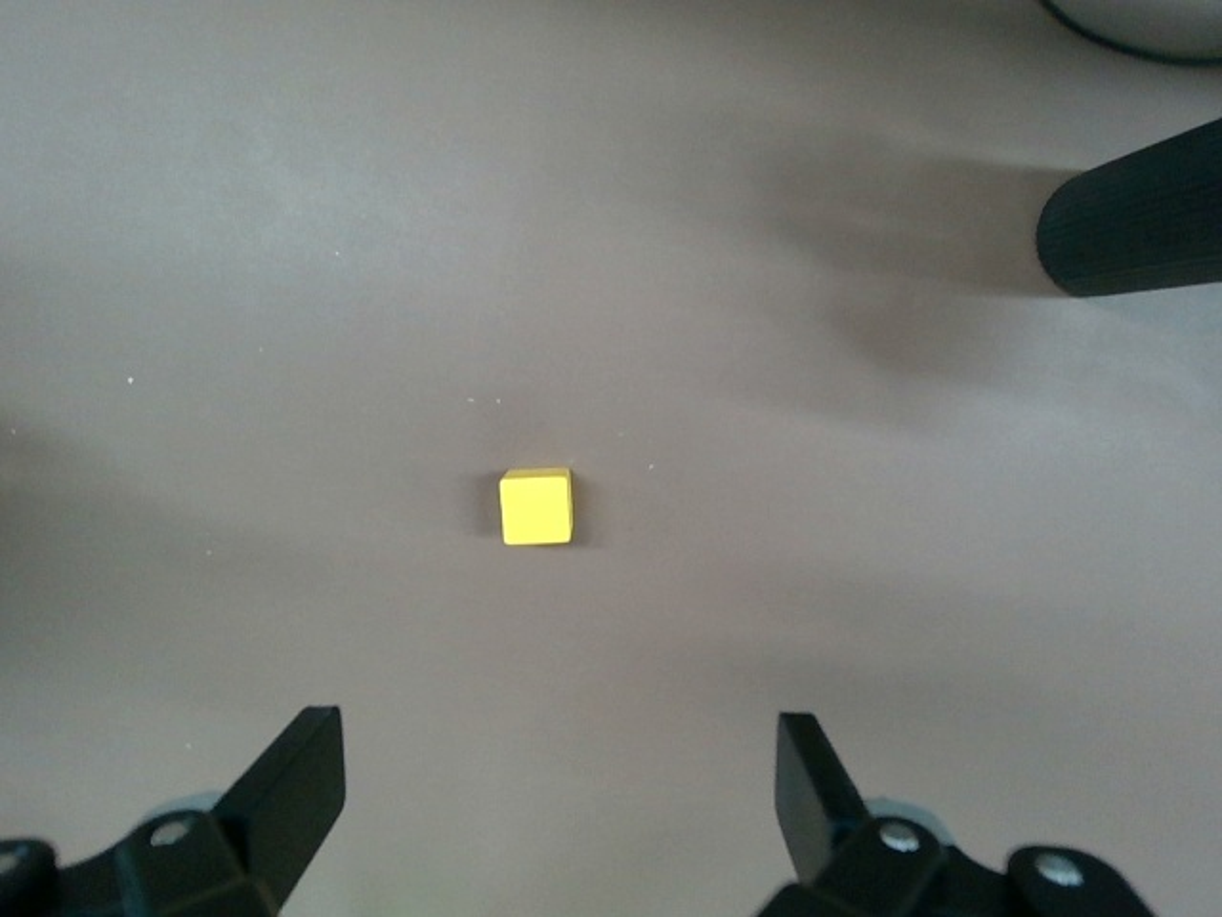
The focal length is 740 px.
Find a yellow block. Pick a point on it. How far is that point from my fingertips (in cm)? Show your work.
Where the fingertips would meet: at (567, 730), depth ≈ 16.4 cm
Yellow block: at (537, 495), depth ≈ 54.4 cm
Forward = object depth - fingertip depth = 54.4 - 16.4 = 38.0 cm
Right of the fingertips ≈ -4.7 cm
Down from the fingertips ≈ -3.5 cm
Distance = √(forward² + right² + down²) = √(38.0² + (-4.7)² + (-3.5)²) = 38.4 cm
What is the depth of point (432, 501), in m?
0.594
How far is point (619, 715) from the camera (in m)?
0.623
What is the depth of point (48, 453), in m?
0.582
